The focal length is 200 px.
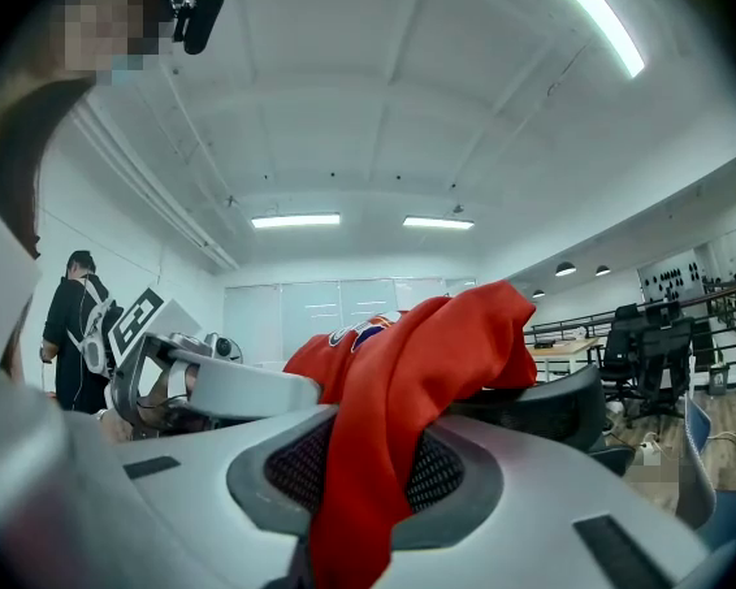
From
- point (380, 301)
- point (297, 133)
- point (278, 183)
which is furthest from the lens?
point (380, 301)

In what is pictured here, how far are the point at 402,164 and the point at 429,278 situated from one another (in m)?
2.357

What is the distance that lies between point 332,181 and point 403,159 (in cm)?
122.8

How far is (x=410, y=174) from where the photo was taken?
3.081 m

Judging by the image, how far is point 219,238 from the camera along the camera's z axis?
3.246 m

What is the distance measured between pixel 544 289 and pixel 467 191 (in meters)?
5.362

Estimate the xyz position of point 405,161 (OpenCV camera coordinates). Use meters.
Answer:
(0.597, -2.132, 2.810)

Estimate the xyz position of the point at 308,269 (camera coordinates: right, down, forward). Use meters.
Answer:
(-1.176, -0.499, 3.795)

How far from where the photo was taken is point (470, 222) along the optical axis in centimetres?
297.4

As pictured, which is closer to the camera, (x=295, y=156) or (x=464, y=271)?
(x=295, y=156)

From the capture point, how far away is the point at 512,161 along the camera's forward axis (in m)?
2.561

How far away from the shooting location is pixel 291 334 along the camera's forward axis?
340.0 cm

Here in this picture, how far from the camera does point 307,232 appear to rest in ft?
12.910

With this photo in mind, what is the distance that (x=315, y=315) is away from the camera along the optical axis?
3578mm

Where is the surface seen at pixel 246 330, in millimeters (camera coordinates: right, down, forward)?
(-2268, 662, 3253)

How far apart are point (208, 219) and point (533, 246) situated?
6.056 meters

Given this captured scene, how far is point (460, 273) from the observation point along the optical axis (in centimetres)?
439.4

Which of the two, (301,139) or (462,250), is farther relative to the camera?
(462,250)

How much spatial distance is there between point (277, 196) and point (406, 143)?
2.252m

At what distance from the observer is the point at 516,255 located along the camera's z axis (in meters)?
3.421

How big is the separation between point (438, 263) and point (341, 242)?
7.347 ft

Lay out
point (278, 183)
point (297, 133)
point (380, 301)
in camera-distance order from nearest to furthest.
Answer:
1. point (297, 133)
2. point (278, 183)
3. point (380, 301)

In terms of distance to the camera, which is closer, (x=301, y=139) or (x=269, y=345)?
(x=301, y=139)
